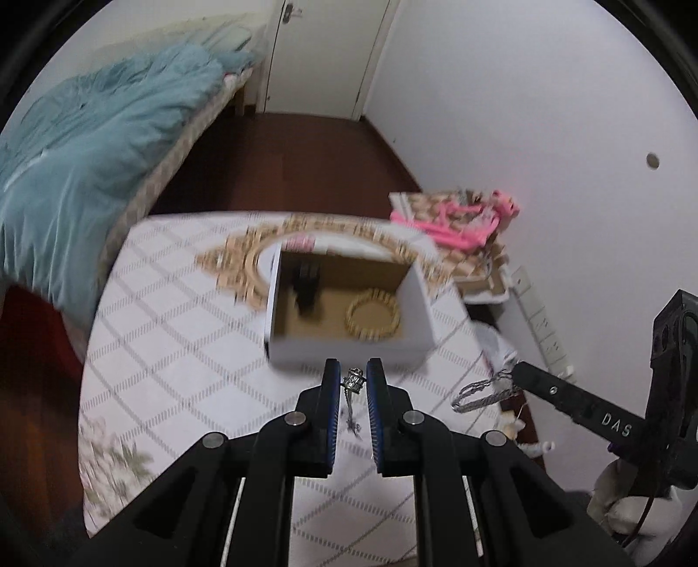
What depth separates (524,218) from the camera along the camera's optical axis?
753mm

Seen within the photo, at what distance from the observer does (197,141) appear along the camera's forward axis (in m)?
1.34

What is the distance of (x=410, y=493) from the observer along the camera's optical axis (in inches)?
9.24

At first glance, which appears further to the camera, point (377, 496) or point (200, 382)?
point (200, 382)

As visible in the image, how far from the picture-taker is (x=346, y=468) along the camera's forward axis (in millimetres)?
241

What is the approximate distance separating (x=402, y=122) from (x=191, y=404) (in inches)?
71.45

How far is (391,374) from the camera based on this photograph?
0.32 metres

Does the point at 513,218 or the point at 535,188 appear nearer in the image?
the point at 535,188

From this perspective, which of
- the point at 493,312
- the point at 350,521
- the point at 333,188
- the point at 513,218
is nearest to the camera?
the point at 350,521

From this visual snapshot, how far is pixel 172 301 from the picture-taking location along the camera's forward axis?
29.5cm

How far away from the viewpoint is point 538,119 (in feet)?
1.93

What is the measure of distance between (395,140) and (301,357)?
1.76 meters

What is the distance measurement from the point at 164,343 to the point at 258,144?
5.270 ft

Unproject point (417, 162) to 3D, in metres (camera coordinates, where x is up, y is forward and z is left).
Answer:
(0.773, 1.370, -0.384)

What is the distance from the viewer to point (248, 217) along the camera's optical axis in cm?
41.1

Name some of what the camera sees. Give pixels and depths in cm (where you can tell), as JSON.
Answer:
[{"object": "white diamond-patterned table", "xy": [175, 362], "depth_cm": 25.5}, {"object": "chunky silver chain", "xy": [484, 391]}, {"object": "open cardboard box", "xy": [349, 345], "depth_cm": 25.4}, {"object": "thin silver pendant necklace", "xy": [354, 382]}]

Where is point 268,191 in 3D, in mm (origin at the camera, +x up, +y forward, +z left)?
(502, 1172, 398)

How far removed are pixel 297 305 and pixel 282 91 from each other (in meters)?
2.25
